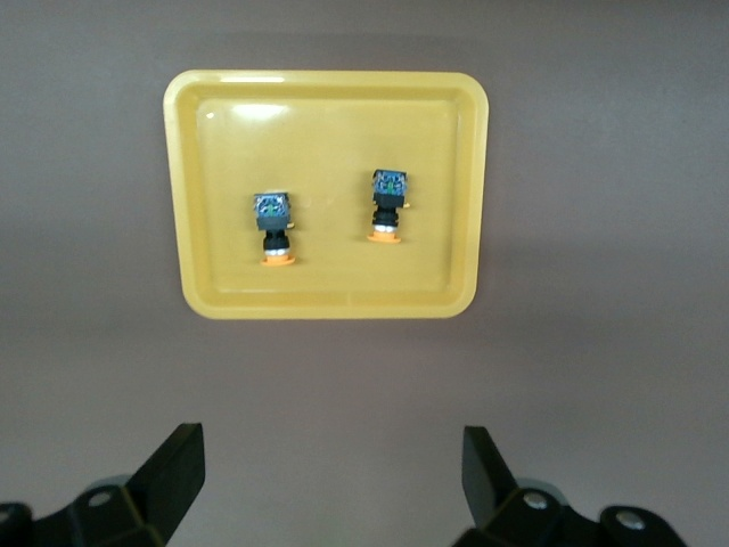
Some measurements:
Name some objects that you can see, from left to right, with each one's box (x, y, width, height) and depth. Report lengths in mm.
- yellow tray: [164, 71, 325, 248], 486 mm
- small blue black figurine: [254, 191, 41, 76], 476 mm
- small blue black figurine: [368, 170, 40, 73], 474 mm

